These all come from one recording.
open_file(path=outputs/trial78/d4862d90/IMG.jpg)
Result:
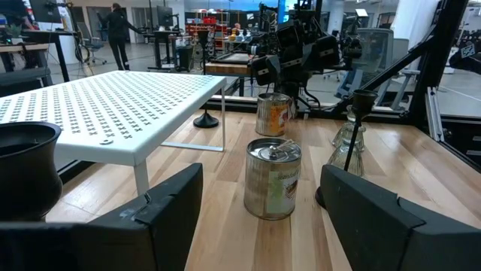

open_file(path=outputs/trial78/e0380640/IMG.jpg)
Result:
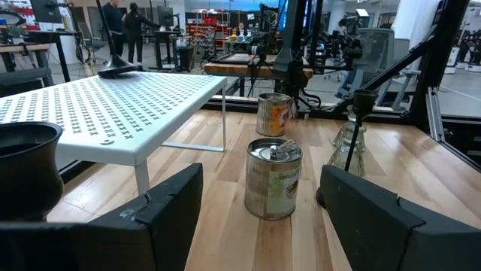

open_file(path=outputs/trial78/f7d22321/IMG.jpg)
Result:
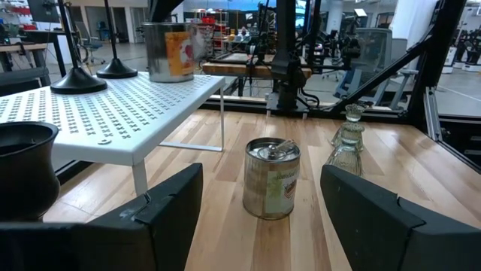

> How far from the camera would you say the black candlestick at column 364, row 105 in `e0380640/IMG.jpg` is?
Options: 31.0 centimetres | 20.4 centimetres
31.0 centimetres
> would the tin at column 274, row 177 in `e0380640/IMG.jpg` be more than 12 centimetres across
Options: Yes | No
No
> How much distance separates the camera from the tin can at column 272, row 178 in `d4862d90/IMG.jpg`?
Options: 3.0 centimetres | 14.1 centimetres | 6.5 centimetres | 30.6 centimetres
30.6 centimetres
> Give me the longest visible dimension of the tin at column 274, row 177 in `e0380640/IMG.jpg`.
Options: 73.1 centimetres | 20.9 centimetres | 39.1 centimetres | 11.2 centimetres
11.2 centimetres
